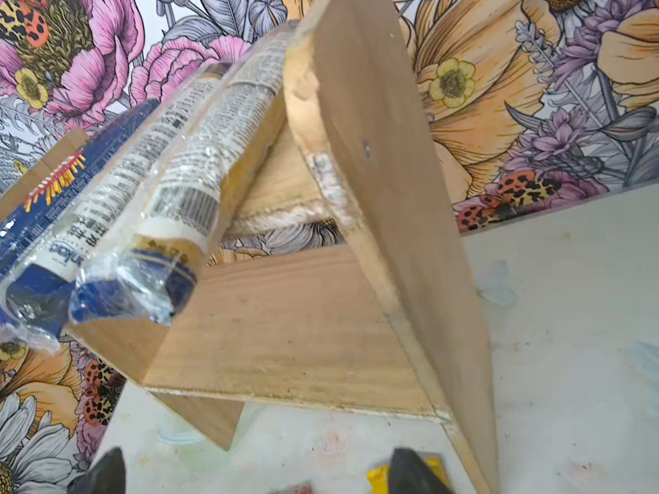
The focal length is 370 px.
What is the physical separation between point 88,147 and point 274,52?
0.22 m

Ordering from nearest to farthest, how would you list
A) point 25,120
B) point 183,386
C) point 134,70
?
point 183,386 → point 134,70 → point 25,120

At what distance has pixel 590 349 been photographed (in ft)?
1.69

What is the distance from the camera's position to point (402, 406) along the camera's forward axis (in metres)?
0.32

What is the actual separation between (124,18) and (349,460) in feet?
2.21

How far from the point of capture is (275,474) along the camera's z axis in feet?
1.79

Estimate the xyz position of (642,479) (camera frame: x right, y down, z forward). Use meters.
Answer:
(0.293, 0.210, 0.421)

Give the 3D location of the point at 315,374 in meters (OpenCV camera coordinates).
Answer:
(-0.016, 0.119, 0.372)

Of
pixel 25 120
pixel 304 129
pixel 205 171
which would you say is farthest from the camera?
pixel 25 120

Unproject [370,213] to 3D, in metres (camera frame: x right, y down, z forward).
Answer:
(0.018, -0.015, 0.190)

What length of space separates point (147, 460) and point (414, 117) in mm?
707

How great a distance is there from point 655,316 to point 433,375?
0.40 meters

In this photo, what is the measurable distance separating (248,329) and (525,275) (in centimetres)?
41.7

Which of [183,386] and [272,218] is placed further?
[183,386]

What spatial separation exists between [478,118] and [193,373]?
0.52m

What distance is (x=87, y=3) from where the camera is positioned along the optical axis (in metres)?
0.49

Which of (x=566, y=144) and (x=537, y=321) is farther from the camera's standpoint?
(x=566, y=144)

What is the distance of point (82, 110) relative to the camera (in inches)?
23.47

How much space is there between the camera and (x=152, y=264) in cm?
14.2

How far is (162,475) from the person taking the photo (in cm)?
61.3

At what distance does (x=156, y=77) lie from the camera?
1.839ft

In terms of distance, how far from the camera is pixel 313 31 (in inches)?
6.22
